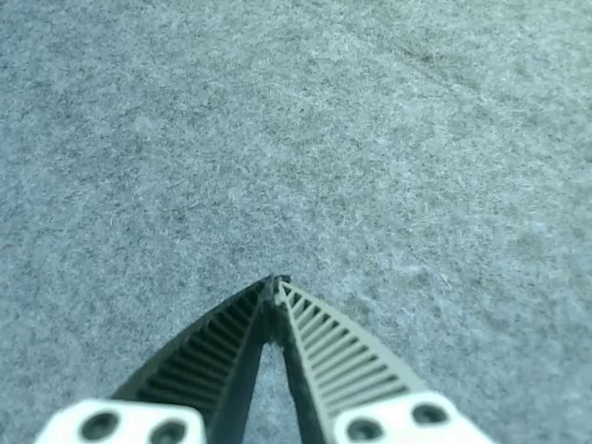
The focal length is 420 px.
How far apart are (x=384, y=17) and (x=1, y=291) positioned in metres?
0.24

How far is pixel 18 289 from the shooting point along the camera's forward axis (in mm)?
196

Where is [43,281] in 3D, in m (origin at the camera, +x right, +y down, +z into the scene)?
(-0.118, 0.029, 0.196)

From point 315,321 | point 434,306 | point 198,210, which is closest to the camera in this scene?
point 315,321

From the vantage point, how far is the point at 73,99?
0.763ft

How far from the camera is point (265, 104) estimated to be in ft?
0.72

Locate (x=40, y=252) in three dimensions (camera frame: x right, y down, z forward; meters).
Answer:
(-0.123, 0.015, 0.202)

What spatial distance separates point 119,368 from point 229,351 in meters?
0.11

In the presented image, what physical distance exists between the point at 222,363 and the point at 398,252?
0.11m

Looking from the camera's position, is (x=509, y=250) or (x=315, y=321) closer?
(x=315, y=321)

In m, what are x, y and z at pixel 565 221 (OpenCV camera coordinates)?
(0.117, 0.000, 0.182)

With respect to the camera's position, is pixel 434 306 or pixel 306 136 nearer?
pixel 434 306

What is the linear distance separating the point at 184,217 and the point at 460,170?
5.20 inches

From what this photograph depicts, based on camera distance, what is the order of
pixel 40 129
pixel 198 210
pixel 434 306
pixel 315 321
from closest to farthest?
1. pixel 315 321
2. pixel 434 306
3. pixel 198 210
4. pixel 40 129

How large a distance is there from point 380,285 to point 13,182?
193mm

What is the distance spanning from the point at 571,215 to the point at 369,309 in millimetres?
97

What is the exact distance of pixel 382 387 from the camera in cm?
8.2

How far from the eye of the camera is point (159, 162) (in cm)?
21.4

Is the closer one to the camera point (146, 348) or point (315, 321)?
point (315, 321)

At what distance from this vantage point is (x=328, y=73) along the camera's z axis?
221 mm

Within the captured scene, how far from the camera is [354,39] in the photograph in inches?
8.96

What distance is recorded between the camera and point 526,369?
16.3 cm

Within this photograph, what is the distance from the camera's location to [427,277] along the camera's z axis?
0.588 ft
